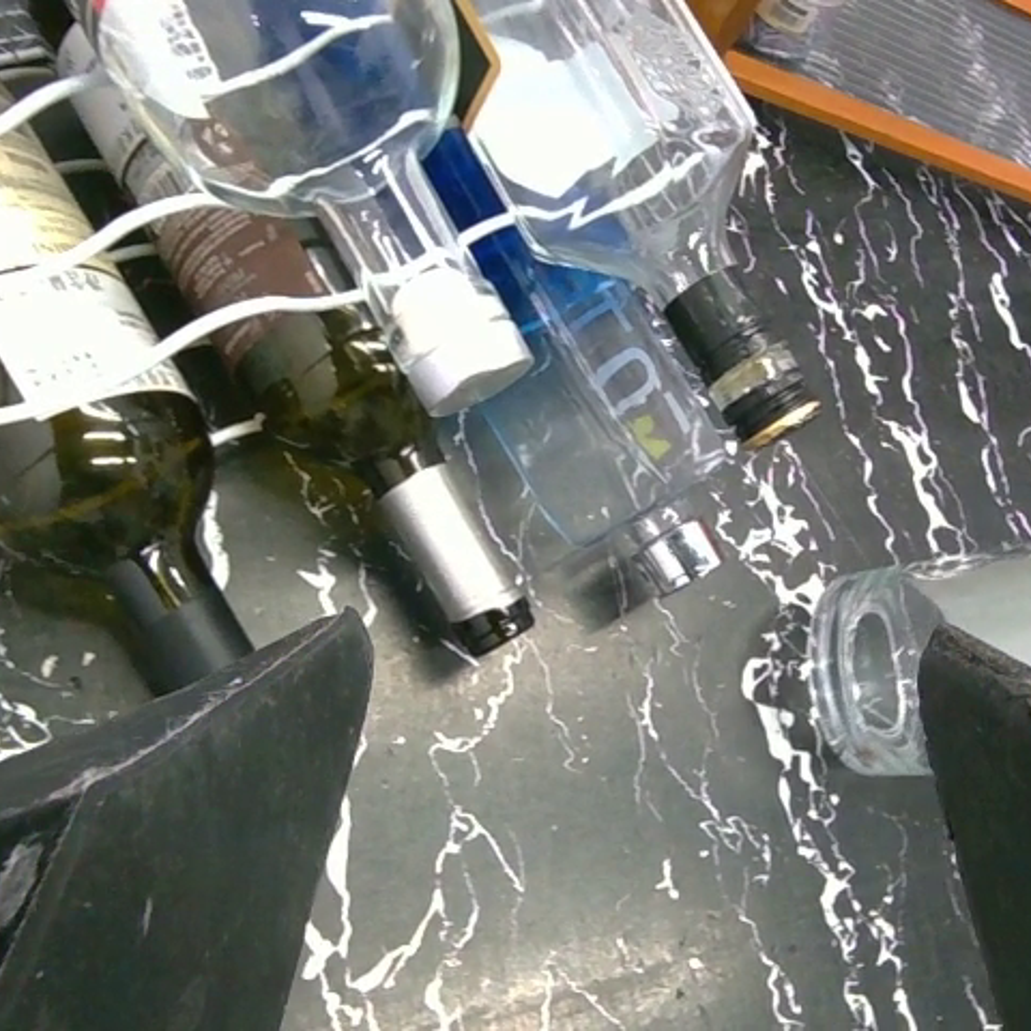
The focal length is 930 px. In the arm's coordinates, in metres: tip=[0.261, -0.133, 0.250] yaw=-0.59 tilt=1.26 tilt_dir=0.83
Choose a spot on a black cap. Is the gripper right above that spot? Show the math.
Black cap: pixel (495, 628)
Where the gripper would land: (373, 763)
Error right in the image ≈ 0.030 m
Error up in the image ≈ 0.044 m
Image right, in the arm's axes = (cos(yaw), sin(yaw)) = (cos(-0.59), sin(-0.59)) = (0.831, -0.556)
Image up, in the arm's axes = (-sin(yaw), cos(yaw)) = (0.556, 0.831)
Move = error right * image right + error up * image up = 0.030 * (0.831, -0.556) + 0.044 * (0.556, 0.831) = (0.049, 0.020) m
Goal = tip + move = (0.261, -0.133) + (0.049, 0.020) = (0.310, -0.113) m
Length of the move = sqrt(0.049^2 + 0.020^2) = 0.053 m
Lined up (within 0.02 m)? 0.053 >= 0.02, so no
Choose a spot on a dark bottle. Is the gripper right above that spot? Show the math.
Dark bottle: pixel (310, 364)
Where the gripper would land: (373, 763)
Error right in the image ≈ -0.045 m
Error up in the image ≈ 0.127 m
Image right, in the arm's axes = (cos(yaw), sin(yaw)) = (cos(-0.59), sin(-0.59)) = (0.831, -0.556)
Image up, in the arm's axes = (-sin(yaw), cos(yaw)) = (0.556, 0.831)
Move = error right * image right + error up * image up = -0.045 * (0.831, -0.556) + 0.127 * (0.556, 0.831) = (0.033, 0.131) m
Goal = tip + move = (0.261, -0.133) + (0.033, 0.131) = (0.294, -0.002) m
Length of the move = sqrt(0.033^2 + 0.131^2) = 0.135 m
Lined up (within 0.02 m)? 0.135 >= 0.02, so no
